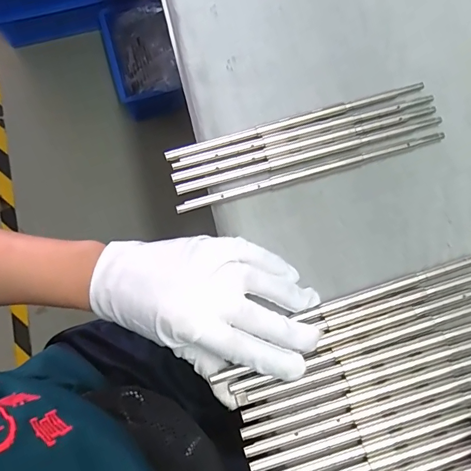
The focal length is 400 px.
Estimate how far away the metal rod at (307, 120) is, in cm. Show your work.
Edge pixels: (165, 157), (423, 86)
Physical size ≈ 20.8 cm
Size in pixels = √((423 − 165)² + (157 − 86)²) = 268 px
Depth = focal length × physical size / size in pixels = 400 × 20.8 / 268 = 31.0 cm
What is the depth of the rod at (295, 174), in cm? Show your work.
Edge pixels: (177, 209), (445, 135)
Physical size ≈ 21.0 cm
Size in pixels = √((445 − 177)² + (209 − 135)²) = 278 px
Depth = focal length × physical size / size in pixels = 400 × 21.0 / 278 = 30.2 cm
